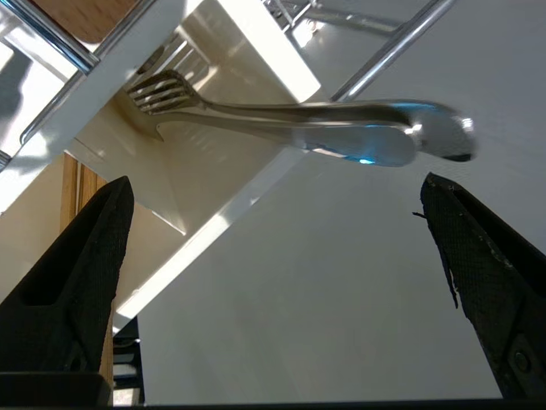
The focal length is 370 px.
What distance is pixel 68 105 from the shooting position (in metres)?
0.12

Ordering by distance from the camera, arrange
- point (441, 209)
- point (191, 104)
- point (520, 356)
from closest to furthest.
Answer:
point (520, 356) → point (441, 209) → point (191, 104)

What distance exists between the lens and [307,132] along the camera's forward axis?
0.14 meters

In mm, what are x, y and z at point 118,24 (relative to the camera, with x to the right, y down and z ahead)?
(-48, -56, 112)

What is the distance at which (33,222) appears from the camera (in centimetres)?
17.6

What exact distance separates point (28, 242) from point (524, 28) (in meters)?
0.27

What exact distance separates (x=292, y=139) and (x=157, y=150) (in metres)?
0.09

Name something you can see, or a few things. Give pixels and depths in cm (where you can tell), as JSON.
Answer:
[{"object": "silver utensil", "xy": [309, 122], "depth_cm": 14.2}, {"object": "white caddy", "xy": [252, 199]}]

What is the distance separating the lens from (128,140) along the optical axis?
18.7 centimetres

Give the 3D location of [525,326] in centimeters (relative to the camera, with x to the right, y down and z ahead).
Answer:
(5.0, 2.4, 7.7)

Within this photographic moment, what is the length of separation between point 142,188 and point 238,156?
0.145 feet

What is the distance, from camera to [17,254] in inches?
6.35

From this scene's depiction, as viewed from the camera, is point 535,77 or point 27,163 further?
point 535,77

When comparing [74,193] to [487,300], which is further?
[74,193]

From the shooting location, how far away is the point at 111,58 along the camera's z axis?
0.372ft

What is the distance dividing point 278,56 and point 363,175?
89 millimetres

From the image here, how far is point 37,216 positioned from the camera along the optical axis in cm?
18.0

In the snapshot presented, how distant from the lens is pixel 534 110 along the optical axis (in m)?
0.17
